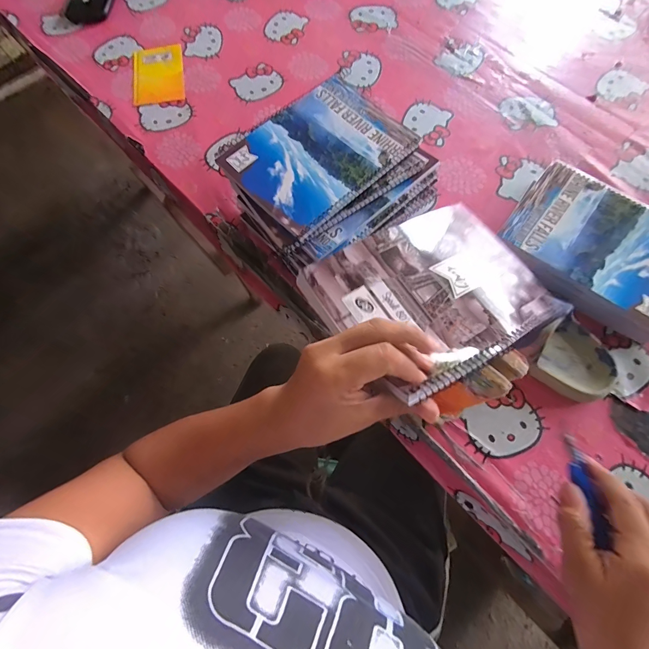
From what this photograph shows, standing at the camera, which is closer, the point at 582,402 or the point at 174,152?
the point at 582,402

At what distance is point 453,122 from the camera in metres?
0.522

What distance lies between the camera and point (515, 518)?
1.110 ft

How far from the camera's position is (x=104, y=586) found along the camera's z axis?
0.557ft

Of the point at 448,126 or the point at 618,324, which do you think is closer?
the point at 618,324

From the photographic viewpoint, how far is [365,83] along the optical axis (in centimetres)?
55.5

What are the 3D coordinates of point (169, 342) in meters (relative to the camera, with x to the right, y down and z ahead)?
(-0.602, 0.069, 1.345)

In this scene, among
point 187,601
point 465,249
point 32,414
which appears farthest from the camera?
point 32,414

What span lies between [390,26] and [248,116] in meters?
0.313

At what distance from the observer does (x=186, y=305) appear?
134.1 centimetres

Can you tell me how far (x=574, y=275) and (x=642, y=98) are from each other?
0.388m

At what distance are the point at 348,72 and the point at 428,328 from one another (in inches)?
19.80

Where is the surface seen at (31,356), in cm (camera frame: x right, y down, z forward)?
(-114.9, 12.7, 135.6)

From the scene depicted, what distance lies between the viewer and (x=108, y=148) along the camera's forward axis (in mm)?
1412

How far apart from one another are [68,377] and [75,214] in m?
0.710

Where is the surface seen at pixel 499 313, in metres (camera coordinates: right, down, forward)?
(0.148, -0.009, 0.293)

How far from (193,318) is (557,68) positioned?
1245 millimetres

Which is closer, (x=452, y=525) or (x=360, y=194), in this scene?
(x=360, y=194)

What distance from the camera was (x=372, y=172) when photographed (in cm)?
39.5

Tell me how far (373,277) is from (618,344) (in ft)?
1.050

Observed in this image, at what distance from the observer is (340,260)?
30.4cm

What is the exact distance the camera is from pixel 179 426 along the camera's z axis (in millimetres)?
316

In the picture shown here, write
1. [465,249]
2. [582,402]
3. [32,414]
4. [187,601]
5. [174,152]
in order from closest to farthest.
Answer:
[187,601] → [465,249] → [582,402] → [174,152] → [32,414]
